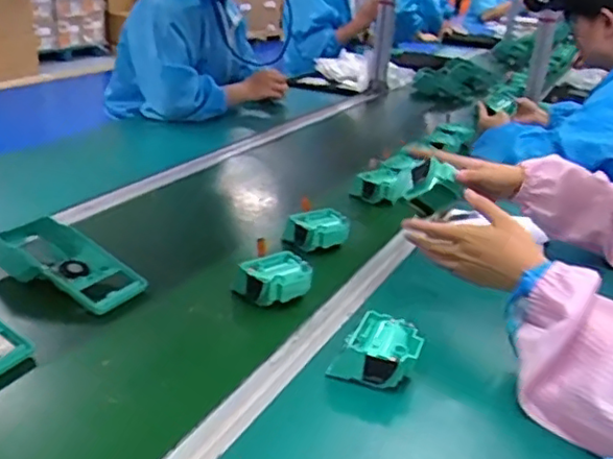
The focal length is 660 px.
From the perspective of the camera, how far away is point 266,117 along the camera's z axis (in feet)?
5.563

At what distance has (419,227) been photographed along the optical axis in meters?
0.746

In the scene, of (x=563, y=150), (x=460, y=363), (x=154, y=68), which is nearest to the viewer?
(x=460, y=363)

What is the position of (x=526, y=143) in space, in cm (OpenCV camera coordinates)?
(42.9, -16.8, 127.3)

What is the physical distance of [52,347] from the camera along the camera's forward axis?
671mm

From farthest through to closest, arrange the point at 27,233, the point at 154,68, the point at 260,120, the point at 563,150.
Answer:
the point at 260,120, the point at 154,68, the point at 563,150, the point at 27,233

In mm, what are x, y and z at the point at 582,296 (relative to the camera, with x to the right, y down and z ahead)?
(254, 62, 601)

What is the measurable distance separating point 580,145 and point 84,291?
0.902 meters

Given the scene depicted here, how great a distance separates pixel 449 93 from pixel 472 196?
5.129 feet

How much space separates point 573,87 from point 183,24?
1525 millimetres

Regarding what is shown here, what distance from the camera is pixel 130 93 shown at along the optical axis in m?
1.629

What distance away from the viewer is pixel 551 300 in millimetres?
614

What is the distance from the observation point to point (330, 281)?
945 millimetres

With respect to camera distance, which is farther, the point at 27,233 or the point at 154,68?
the point at 154,68

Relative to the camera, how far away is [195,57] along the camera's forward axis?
1560 millimetres

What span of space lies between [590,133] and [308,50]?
1.728m

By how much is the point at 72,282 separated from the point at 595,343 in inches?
21.74

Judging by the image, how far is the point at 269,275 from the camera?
0.773 m

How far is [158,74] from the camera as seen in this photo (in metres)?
1.497

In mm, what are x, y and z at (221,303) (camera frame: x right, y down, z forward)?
(-103, 89, 797)

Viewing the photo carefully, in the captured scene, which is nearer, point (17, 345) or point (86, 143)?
point (17, 345)

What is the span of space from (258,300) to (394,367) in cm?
21.1

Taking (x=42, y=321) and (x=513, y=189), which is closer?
(x=42, y=321)
